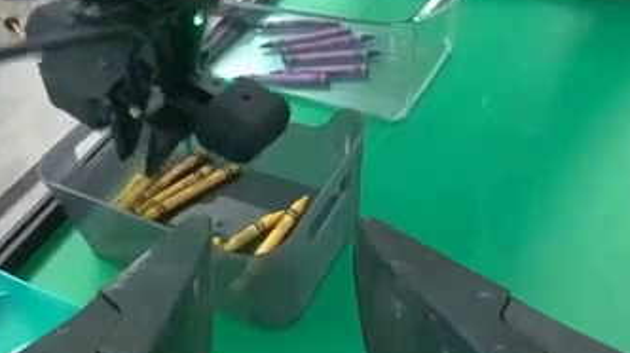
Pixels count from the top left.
### Is the yellow-gold crayon at 188,196 less than 590mm from the gripper's fingertips?
yes

### is the grey bin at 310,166 left of the jaws
no

### Distance the end effector must still advance to draw even with the grey bin, in millimeters? Leave out the unit.
324

### How long is a straight line from the fingertips to the yellow crayon at 264,224, in millimeters? Leave out the unit.
329

